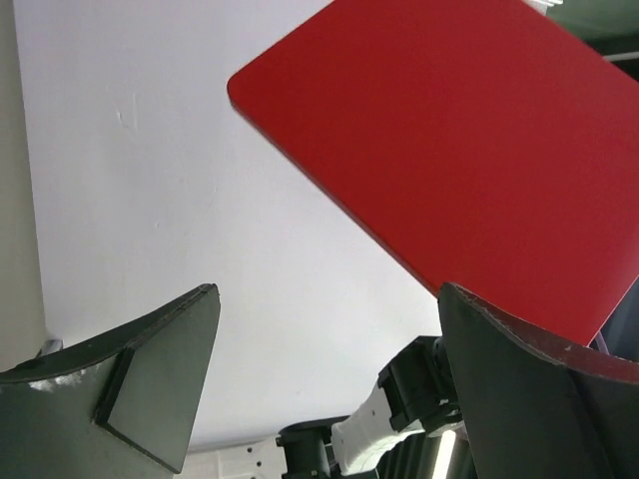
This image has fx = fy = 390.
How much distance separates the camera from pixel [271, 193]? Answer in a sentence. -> I'd estimate 73.5 cm.
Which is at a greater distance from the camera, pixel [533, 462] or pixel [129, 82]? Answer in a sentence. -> The more distant is pixel [129, 82].
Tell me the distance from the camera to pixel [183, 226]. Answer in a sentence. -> That's 70.5 cm.
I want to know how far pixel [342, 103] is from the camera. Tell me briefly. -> 23.7 cm.
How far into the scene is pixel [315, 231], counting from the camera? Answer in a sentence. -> The depth is 78.6 cm.
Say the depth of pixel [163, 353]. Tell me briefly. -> 9.9 cm.
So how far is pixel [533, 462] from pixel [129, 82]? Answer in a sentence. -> That's roughly 70.4 cm.
